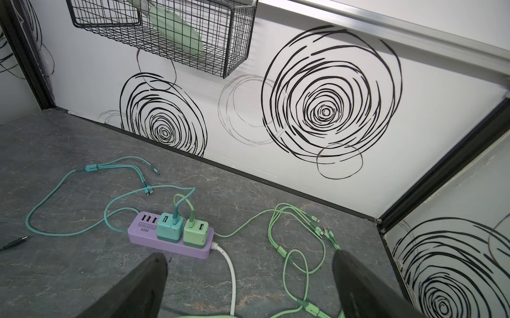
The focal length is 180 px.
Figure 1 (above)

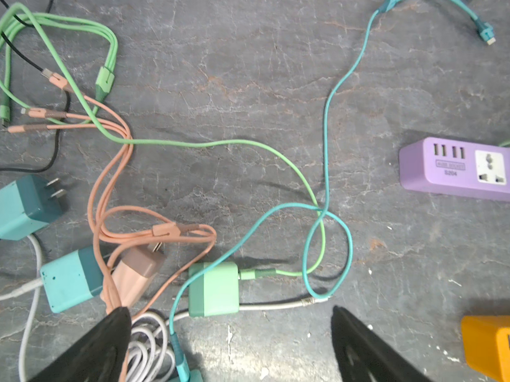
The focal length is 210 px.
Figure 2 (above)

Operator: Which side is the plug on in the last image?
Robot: Left
